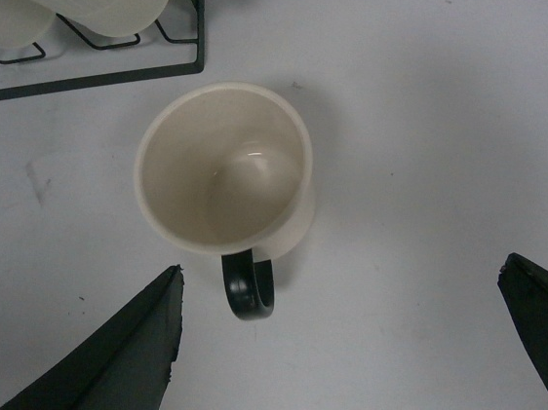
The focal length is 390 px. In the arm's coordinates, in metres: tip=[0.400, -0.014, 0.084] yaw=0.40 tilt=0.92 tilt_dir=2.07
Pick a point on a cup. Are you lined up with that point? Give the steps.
Cup: pixel (225, 159)
Going straight down, the gripper lands at: (334, 311)
Offset right in the image ≈ -0.079 m
Offset up in the image ≈ 0.107 m
Image right, in the arm's axes = (cos(yaw), sin(yaw)) = (cos(0.40), sin(0.40)) = (0.921, 0.389)
Image up, in the arm's axes = (-sin(yaw), cos(yaw)) = (-0.389, 0.921)
Move = offset right * image right + offset up * image up = -0.079 * (0.921, 0.389) + 0.107 * (-0.389, 0.921) = (-0.114, 0.068) m
Target = tip + move = (0.400, -0.014) + (-0.114, 0.068) = (0.286, 0.054) m
Distance to move = sqrt((-0.114)^2 + 0.068^2) = 0.133 m
Lined up (within 0.02 m)? 0.133 >= 0.02, so no
